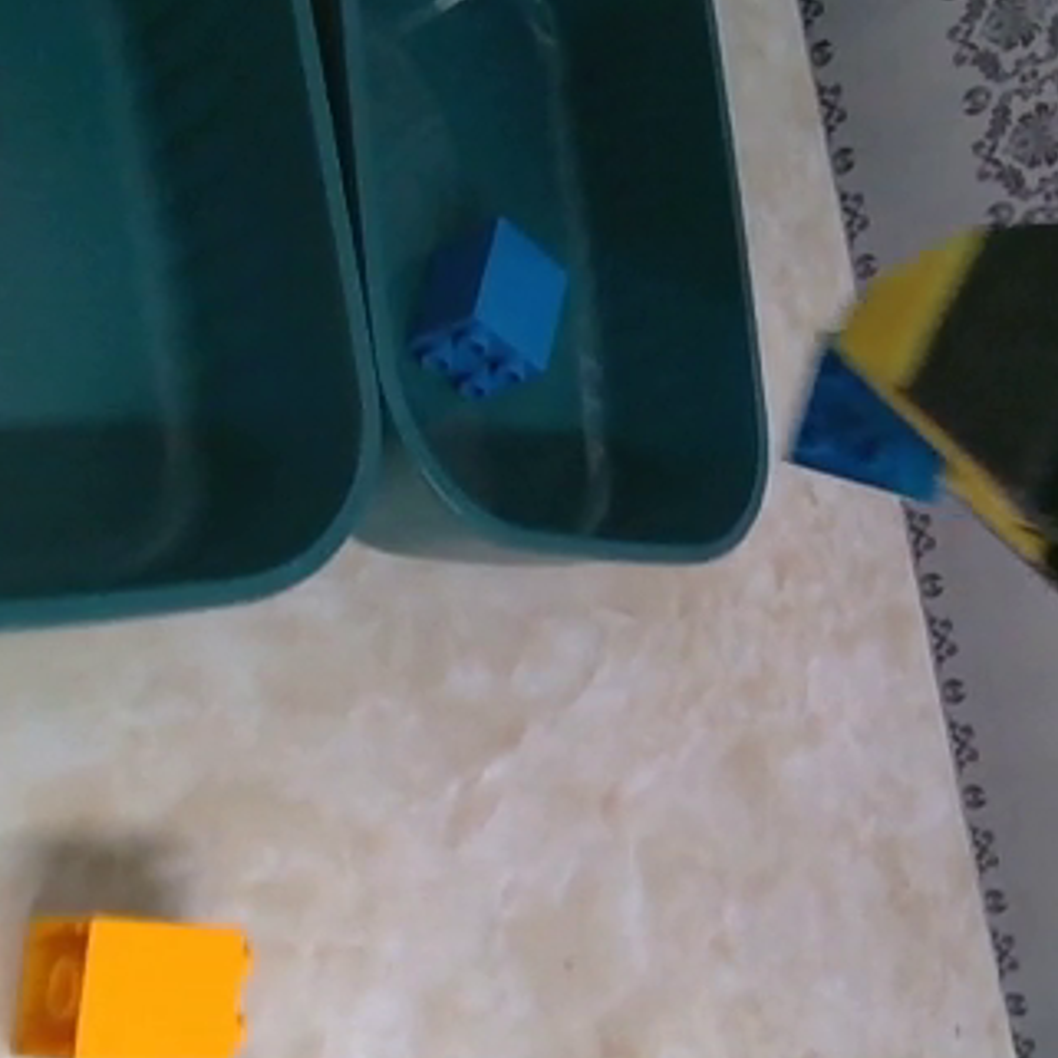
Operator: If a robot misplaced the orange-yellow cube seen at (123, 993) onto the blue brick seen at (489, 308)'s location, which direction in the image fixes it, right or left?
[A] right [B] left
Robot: [B] left
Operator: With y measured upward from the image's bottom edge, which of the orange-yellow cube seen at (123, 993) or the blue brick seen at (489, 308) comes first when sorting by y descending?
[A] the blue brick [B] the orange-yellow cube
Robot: [A] the blue brick
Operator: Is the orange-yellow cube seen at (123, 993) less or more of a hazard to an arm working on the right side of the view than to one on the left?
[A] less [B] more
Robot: [A] less
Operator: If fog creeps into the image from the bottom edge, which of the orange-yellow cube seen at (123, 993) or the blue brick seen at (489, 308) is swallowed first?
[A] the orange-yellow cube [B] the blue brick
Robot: [A] the orange-yellow cube
